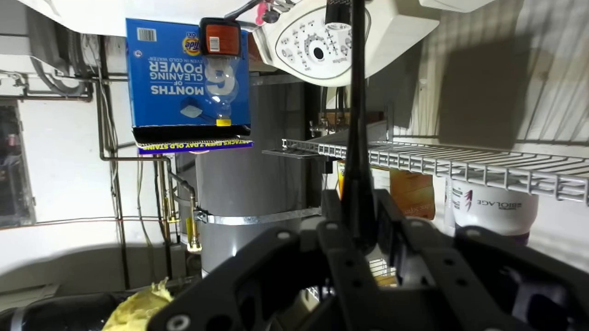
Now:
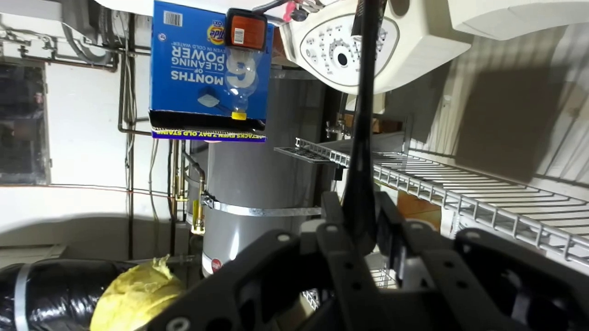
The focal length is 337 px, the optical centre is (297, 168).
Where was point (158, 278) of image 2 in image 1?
[159, 302]
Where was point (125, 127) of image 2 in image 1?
[107, 155]
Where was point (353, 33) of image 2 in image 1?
[327, 23]
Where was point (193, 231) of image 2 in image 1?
[189, 249]
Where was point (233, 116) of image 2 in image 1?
[217, 123]
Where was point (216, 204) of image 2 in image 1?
[210, 218]
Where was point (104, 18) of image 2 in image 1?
[73, 49]
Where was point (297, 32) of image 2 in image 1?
[271, 34]
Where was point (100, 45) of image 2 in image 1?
[72, 76]
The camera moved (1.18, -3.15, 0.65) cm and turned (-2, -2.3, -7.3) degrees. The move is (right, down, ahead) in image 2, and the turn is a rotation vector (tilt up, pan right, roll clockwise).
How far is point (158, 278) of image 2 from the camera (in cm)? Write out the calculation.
Same point in image 1: (159, 302)
Lens distortion: small
Corrected for the turn = (159, 302) rotated by (2, 2.3, 7.3) degrees = (161, 269)
Disparity in y = 269 - 278 = -9 px, too small to triangulate
Depth ≈ 143.5 cm
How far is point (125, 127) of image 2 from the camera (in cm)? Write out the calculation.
Same point in image 1: (107, 155)
Lens distortion: small
Corrected for the turn = (107, 155) rotated by (2, 2.3, 7.3) degrees = (128, 121)
Disparity in y = 121 - 127 = -6 px, too small to triangulate
Depth ≈ 182.6 cm
